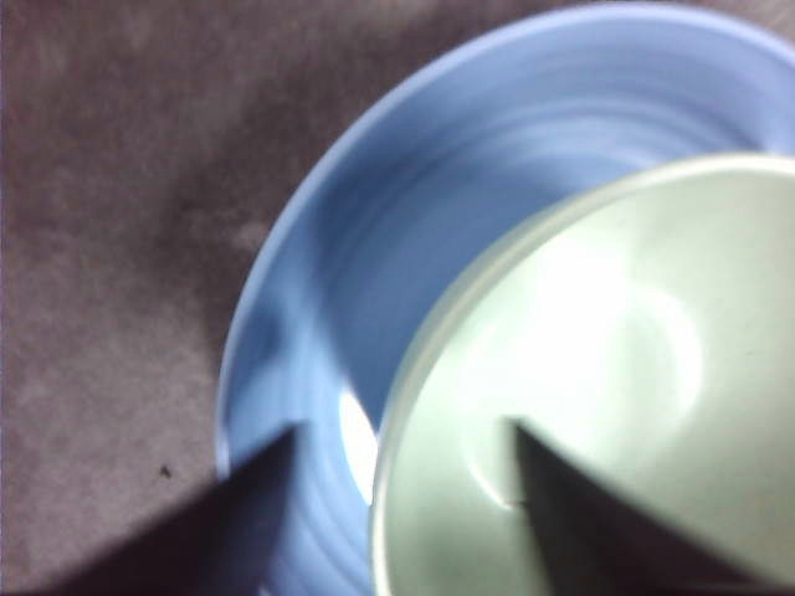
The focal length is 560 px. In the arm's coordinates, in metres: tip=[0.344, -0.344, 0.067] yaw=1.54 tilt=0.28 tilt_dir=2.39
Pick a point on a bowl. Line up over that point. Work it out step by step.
Bowl: at (595, 373)
Where the gripper would land: (388, 387)
Offset right in the picture ≈ 0.060 m
Offset up in the picture ≈ 0.002 m
Picture right, in the arm's axes = (cos(yaw), sin(yaw)) = (cos(1.54), sin(1.54)) = (0.031, 1.000)
Picture up, in the arm's axes = (-sin(yaw), cos(yaw)) = (-1.000, 0.031)
Move = offset right · picture right + offset up · picture up = 0.060 · (0.031, 1.000) + 0.002 · (-1.000, 0.031) = (0.000, 0.060) m
New position = tip + move = (0.344, -0.344) + (0.000, 0.060) = (0.344, -0.284) m
Distance to move = √(0.000² + 0.060²) = 0.060 m
Lined up already (within 0.02 m)? 0.060 ≥ 0.02, so no
